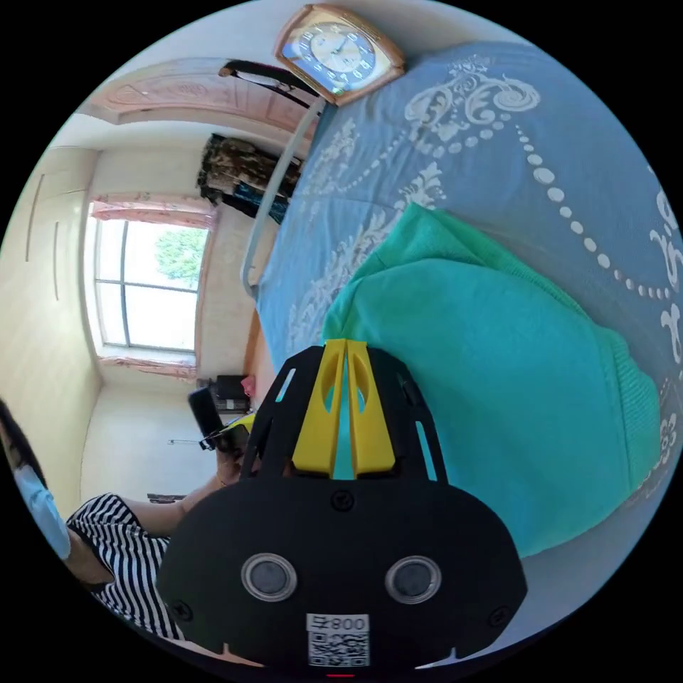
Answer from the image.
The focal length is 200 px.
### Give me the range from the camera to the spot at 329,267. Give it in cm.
About 36.0 centimeters.

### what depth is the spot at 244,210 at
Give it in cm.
About 196.2 centimeters.

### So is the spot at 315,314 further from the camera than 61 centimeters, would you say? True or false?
False.

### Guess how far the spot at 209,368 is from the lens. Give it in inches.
About 140.2 inches.

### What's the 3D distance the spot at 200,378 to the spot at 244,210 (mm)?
About 3385 millimeters.

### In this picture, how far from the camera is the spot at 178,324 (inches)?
About 113.6 inches.

